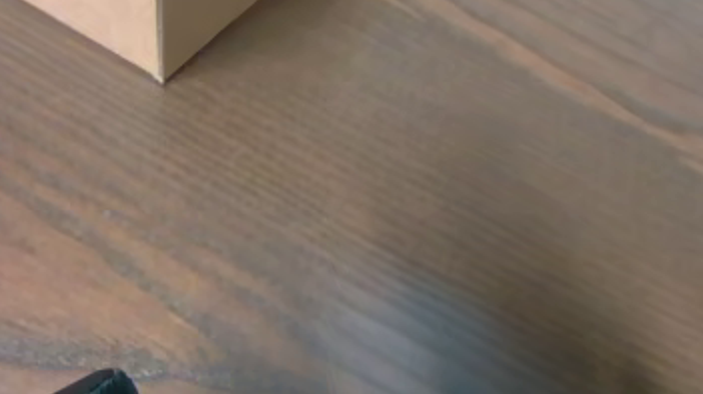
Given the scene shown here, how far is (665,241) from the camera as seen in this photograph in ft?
0.87

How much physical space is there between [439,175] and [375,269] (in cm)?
5.1

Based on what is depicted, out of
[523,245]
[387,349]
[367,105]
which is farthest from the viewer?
[367,105]

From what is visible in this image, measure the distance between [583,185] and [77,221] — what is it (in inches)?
7.62

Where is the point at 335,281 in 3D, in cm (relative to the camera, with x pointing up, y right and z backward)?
(-2.9, -0.5, -22.6)

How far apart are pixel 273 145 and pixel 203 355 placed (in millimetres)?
82

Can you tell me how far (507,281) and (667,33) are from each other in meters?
0.20

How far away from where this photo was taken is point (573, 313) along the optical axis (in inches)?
9.34

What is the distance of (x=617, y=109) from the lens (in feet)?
0.99

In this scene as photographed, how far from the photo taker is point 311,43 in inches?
11.08

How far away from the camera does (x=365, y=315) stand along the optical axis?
22.2 centimetres

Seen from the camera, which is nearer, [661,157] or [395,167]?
[395,167]

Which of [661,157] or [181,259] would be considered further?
[661,157]

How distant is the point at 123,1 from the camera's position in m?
0.23

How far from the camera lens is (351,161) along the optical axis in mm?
253

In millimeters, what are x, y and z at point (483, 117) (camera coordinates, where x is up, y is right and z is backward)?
(35, 58, -280)

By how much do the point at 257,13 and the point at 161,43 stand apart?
0.195 feet

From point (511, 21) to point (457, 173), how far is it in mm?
105

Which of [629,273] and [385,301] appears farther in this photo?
[629,273]

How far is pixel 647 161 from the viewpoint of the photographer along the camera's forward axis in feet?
0.94

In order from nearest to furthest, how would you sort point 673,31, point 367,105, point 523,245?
point 523,245 < point 367,105 < point 673,31

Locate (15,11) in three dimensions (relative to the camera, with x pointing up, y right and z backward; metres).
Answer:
(0.069, -0.123, -0.258)

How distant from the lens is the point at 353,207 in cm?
24.3
